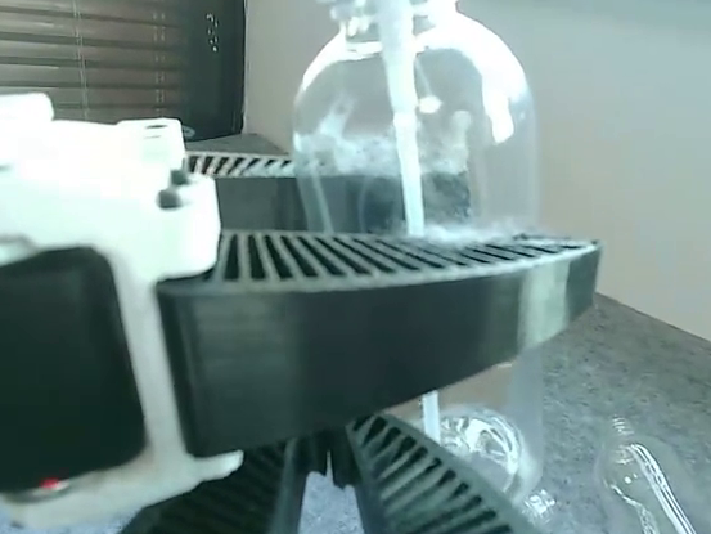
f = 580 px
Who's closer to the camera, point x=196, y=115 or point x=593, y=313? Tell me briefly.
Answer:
Point x=593, y=313, by the look of it.
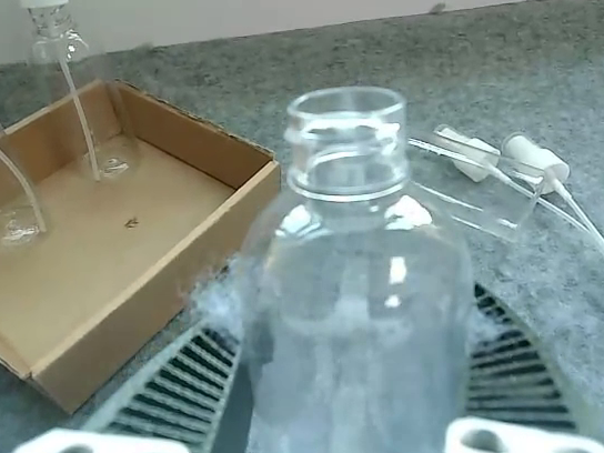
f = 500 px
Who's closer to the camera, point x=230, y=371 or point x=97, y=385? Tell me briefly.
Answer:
Point x=230, y=371, by the look of it.
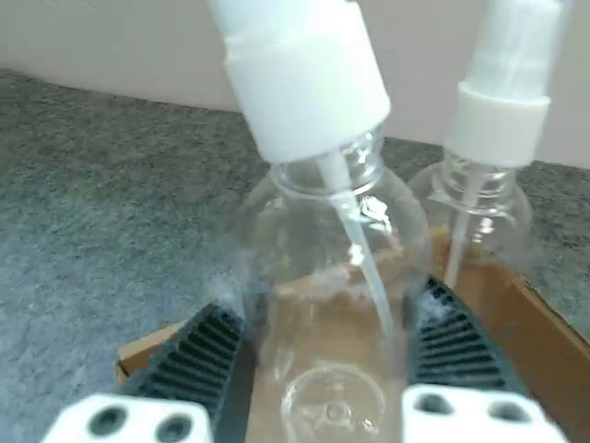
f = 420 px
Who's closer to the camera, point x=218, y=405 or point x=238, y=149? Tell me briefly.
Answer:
Point x=218, y=405, by the look of it.
